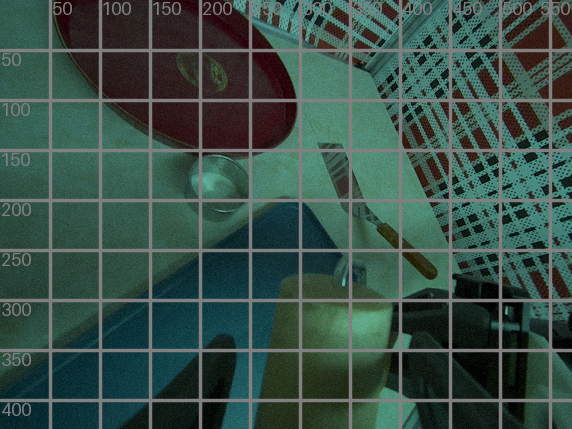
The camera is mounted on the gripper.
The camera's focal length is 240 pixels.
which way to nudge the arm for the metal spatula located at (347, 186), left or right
right
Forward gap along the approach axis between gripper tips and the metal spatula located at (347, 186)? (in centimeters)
38.8
